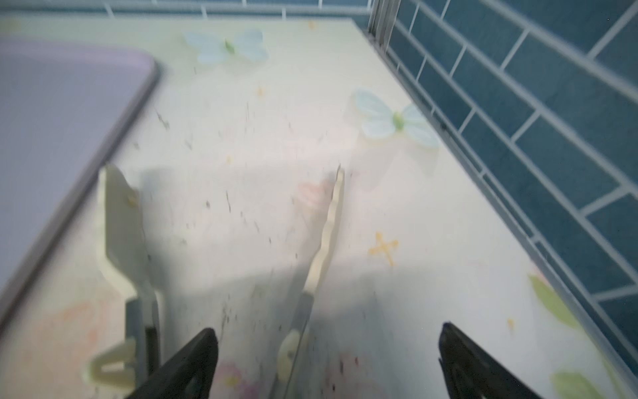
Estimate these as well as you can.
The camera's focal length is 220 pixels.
how far sideways is the lilac tray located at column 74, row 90 from the tool tip
left by 0.239 m
How much does the wrist need to advance for the fingertips to be even with the lilac tray?
0.183 m
